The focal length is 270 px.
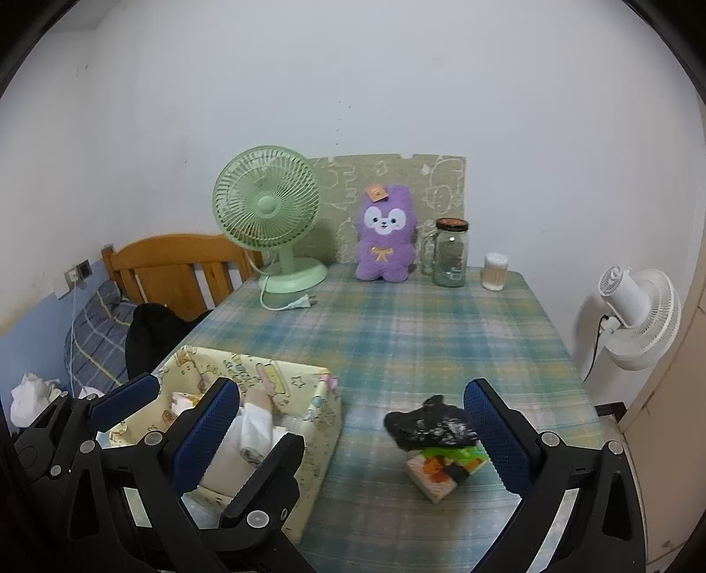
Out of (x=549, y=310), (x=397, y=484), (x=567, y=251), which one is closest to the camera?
(x=397, y=484)

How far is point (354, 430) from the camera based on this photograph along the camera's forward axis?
289mm

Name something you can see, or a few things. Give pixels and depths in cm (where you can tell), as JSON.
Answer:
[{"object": "yellow cartoon-print fabric box", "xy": [324, 414], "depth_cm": 22.6}, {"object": "crumpled black bag", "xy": [424, 426], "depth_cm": 23.7}, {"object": "small white container", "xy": [495, 271], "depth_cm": 51.9}, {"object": "purple plush", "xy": [386, 234], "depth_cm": 56.1}, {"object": "white fan", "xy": [636, 318]}, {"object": "glass jar", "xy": [450, 254]}]

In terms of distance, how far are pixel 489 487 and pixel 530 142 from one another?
67.8cm

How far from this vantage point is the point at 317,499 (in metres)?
0.216

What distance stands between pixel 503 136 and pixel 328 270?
55.3 centimetres

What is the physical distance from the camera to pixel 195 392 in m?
0.291

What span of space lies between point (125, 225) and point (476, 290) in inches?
50.86

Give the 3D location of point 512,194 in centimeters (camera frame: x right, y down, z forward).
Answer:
(38.7, -26.0, 52.9)

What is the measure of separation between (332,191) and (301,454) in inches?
24.76

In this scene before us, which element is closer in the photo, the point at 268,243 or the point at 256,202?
the point at 256,202

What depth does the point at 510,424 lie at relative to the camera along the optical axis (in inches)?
2.85

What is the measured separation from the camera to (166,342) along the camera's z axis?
0.742 metres

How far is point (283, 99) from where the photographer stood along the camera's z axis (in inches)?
20.41

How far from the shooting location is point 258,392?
264 millimetres

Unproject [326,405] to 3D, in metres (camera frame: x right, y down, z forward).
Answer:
(-0.022, 0.090, 0.228)

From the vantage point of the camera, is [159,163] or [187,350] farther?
[159,163]

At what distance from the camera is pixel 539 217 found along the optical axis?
0.534 m
